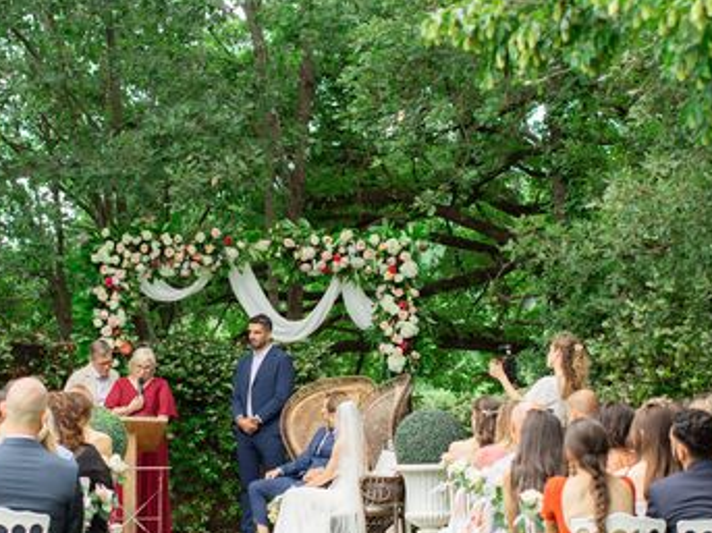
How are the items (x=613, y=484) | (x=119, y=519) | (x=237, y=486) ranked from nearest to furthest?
(x=613, y=484) → (x=119, y=519) → (x=237, y=486)

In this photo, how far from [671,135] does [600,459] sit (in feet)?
19.4

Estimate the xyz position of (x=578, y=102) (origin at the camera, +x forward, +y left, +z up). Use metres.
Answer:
(17.62, -2.29, 1.69)

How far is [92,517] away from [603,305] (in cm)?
594

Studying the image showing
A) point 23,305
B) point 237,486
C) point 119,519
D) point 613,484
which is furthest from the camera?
point 23,305

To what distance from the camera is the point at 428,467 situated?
13.3 metres

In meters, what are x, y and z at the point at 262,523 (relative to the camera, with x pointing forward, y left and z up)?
(14.07, 0.78, -2.16)

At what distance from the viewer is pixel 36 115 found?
1767cm

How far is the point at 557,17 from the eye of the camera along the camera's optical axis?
6895 millimetres

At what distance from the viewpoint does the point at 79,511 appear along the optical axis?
7503 mm

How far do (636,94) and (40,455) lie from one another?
6.52 metres

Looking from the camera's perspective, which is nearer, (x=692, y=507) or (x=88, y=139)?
(x=692, y=507)

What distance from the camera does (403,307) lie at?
16.3 meters

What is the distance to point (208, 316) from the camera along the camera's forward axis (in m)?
19.2

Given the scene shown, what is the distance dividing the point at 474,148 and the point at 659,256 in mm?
5321

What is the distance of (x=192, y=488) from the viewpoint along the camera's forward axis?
16001mm

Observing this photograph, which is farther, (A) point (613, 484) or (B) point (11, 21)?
(B) point (11, 21)

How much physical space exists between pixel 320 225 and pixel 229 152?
9.54 ft

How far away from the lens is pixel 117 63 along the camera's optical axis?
1737 cm

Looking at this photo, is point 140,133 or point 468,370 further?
point 468,370

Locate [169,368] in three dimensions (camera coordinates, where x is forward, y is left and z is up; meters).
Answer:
(16.10, 1.79, -0.98)

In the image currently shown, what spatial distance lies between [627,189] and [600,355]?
59.6 inches

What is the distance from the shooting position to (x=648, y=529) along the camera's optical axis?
7.05 m
